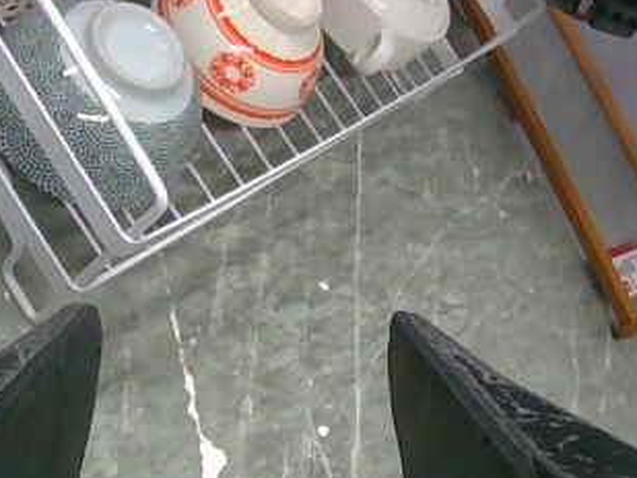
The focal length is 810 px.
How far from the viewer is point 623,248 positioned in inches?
29.93

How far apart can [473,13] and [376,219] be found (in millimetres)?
287

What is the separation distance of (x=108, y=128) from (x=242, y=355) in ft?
0.543

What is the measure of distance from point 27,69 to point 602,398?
52.5 centimetres

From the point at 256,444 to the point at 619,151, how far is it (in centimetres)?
58.3

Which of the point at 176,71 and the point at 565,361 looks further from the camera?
the point at 565,361

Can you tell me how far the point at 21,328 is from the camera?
0.384 m

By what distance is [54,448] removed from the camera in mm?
113

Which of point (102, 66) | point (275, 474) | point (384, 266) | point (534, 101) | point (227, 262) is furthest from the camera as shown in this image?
point (534, 101)

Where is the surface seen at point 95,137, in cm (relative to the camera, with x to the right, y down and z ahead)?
(-10.0, -4.6, 35.6)

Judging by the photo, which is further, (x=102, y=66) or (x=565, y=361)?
(x=565, y=361)

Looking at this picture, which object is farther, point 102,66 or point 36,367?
point 102,66

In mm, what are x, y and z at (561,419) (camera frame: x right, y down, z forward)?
(28, 21, 96)

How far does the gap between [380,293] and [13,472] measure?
0.470m

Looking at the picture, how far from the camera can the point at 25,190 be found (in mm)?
414

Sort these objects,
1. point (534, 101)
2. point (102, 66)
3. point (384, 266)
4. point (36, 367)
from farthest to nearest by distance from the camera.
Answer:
point (534, 101)
point (384, 266)
point (102, 66)
point (36, 367)

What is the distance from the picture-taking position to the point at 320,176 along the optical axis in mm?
566

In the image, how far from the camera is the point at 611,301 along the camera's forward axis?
74.0 centimetres

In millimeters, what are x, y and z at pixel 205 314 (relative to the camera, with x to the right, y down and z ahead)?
(-65, 43, 457)

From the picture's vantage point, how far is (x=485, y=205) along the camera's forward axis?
2.236 ft

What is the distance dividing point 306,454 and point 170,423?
8.9 centimetres

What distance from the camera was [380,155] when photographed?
619mm

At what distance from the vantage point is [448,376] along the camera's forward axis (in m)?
0.106
